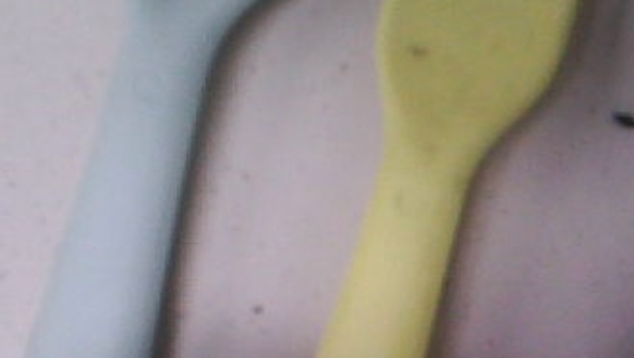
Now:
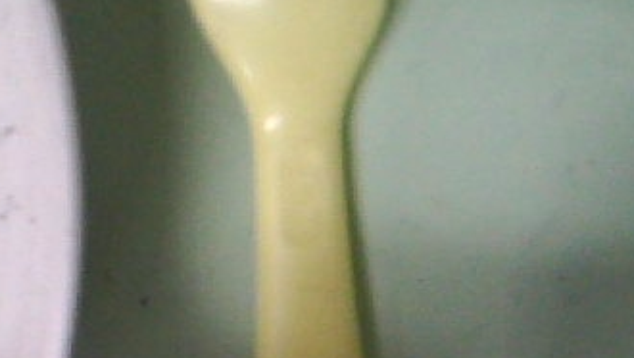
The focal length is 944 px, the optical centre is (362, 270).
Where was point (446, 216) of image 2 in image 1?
out of view
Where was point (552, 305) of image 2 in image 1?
out of view
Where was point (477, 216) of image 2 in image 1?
out of view
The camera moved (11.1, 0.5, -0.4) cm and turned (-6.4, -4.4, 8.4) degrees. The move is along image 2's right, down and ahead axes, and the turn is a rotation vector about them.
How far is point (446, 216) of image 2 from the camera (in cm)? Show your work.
Same point in image 1: out of view, so can't triangulate
Estimated depth ≈ 12.7 cm
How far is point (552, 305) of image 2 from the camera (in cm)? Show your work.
Same point in image 1: out of view, so can't triangulate
Estimated depth ≈ 12.7 cm
